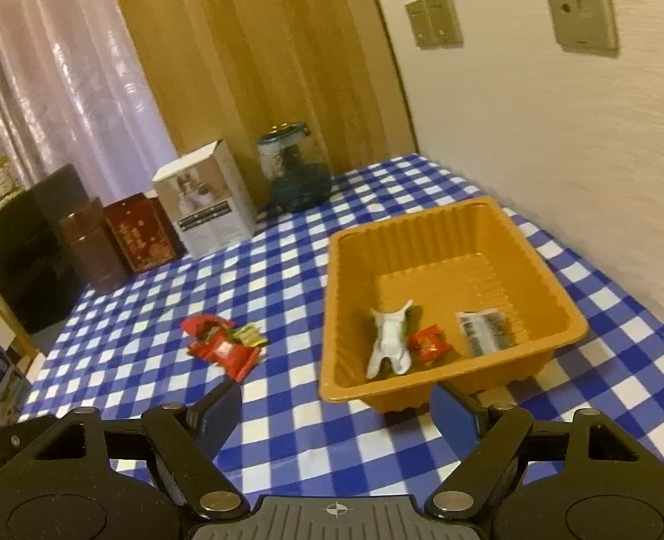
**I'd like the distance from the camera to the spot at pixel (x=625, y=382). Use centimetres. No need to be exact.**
Around 26 centimetres

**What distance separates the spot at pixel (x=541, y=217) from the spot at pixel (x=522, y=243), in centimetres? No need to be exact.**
Around 15 centimetres

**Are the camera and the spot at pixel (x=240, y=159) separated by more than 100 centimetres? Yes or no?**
No

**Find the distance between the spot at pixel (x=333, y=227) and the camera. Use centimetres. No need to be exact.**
Around 69 centimetres

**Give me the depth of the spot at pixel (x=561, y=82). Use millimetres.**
Around 340 millimetres

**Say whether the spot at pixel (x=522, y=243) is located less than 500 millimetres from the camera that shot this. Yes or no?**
Yes

